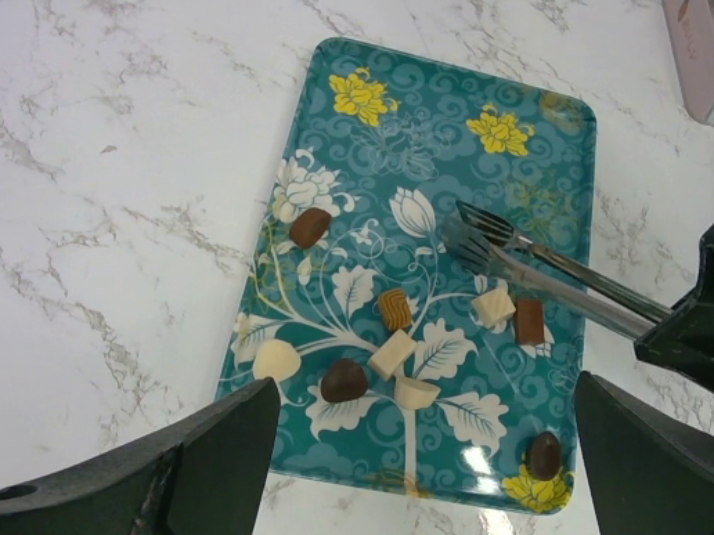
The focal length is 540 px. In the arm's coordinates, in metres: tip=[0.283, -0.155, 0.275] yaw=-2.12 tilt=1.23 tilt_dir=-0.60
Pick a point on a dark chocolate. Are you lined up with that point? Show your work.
Dark chocolate: at (343, 383)
Where the gripper would land if lowered vertically: (368, 470)
Offset right in the image ≈ -0.021 m
Offset up in the image ≈ 0.057 m
Image right, in the arm's axes = (cos(yaw), sin(yaw)) = (cos(-2.12), sin(-2.12)) = (-0.522, -0.853)
Image up, in the arm's axes = (-sin(yaw), cos(yaw)) = (0.853, -0.522)
Move = offset right × image right + offset up × image up = -0.021 × (-0.522, -0.853) + 0.057 × (0.853, -0.522) = (0.060, -0.012) m
Target = tip + move = (0.283, -0.155) + (0.060, -0.012) = (0.343, -0.167) m
Distance to move = √(0.060² + (-0.012)²) = 0.061 m
Lined up (within 0.02 m)? 0.061 ≥ 0.02, so no
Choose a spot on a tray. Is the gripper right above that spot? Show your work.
Tray: at (399, 134)
Where the gripper would land if lowered vertically: (368, 470)
Offset right in the image ≈ 0.015 m
Offset up in the image ≈ 0.284 m
Image right, in the arm's axes = (cos(yaw), sin(yaw)) = (cos(-2.12), sin(-2.12)) = (-0.522, -0.853)
Image up, in the arm's axes = (-sin(yaw), cos(yaw)) = (0.853, -0.522)
Move = offset right × image right + offset up × image up = 0.015 × (-0.522, -0.853) + 0.284 × (0.853, -0.522) = (0.234, -0.161) m
Target = tip + move = (0.283, -0.155) + (0.234, -0.161) = (0.517, -0.316) m
Distance to move = √(0.234² + (-0.161)²) = 0.284 m
Lined up (within 0.02 m)? 0.284 ≥ 0.02, so no
